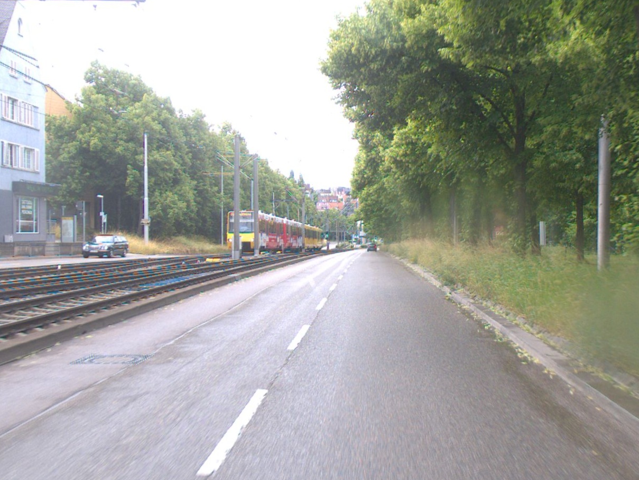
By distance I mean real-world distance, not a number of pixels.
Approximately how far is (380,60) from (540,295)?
7801 mm

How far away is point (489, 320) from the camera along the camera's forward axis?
1535 centimetres

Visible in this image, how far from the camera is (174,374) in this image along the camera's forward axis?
31.1 ft

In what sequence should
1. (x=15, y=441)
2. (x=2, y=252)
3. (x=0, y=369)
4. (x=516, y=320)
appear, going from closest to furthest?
(x=15, y=441) → (x=0, y=369) → (x=516, y=320) → (x=2, y=252)

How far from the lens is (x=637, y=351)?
7.22m

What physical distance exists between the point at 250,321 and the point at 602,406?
824 cm

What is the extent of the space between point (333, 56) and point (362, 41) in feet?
2.65

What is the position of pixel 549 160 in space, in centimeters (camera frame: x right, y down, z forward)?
(831, -275, 3032)

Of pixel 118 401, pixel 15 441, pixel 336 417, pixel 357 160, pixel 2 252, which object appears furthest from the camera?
pixel 357 160

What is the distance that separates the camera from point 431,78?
2302cm

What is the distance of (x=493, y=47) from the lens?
14943 mm

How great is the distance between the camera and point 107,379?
9.14 m

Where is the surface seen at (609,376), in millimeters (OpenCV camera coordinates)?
(2940, 1324, 8478)

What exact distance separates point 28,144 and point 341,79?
159ft

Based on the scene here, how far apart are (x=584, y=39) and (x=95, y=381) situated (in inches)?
404

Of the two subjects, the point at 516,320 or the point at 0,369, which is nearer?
the point at 0,369

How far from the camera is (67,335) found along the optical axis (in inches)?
470

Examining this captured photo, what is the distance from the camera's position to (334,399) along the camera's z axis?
8.08 metres

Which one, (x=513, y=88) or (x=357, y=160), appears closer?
(x=513, y=88)

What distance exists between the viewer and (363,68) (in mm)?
19952

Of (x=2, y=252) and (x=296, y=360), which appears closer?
(x=296, y=360)

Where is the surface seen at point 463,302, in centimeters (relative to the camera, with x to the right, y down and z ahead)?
(332, 138, 1955)

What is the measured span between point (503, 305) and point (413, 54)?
6599 millimetres
